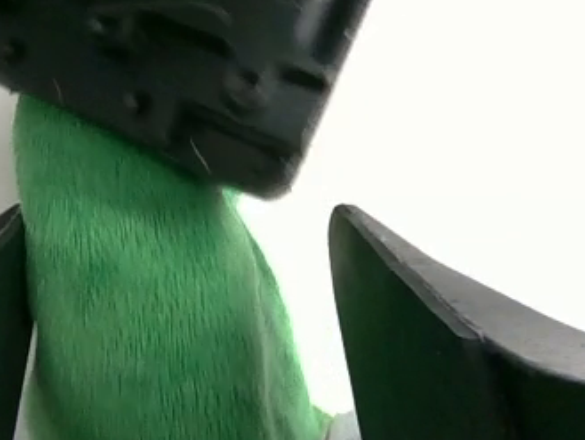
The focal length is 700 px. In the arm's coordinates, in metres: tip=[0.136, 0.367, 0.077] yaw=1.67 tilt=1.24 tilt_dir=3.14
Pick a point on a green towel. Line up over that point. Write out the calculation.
Green towel: at (176, 423)
Where the gripper would land: (125, 272)
Offset right in the image ≈ -0.008 m, ignoring height (the point only appears right of the landing spot because of the viewpoint)
Offset up in the image ≈ -0.038 m
Image right, in the arm's axes = (cos(yaw), sin(yaw)) = (cos(1.67), sin(1.67)) = (-0.099, 0.995)
Image up, in the arm's axes = (-sin(yaw), cos(yaw)) = (-0.995, -0.099)
Move = offset right * image right + offset up * image up = -0.008 * (-0.099, 0.995) + (-0.038) * (-0.995, -0.099) = (0.039, -0.004) m
New position = tip + move = (0.136, 0.367) + (0.039, -0.004) = (0.175, 0.363) m
Length of the move = sqrt(0.039^2 + (-0.004)^2) = 0.039 m
Lined up before the move (within 0.02 m)? 0.039 >= 0.02, so no
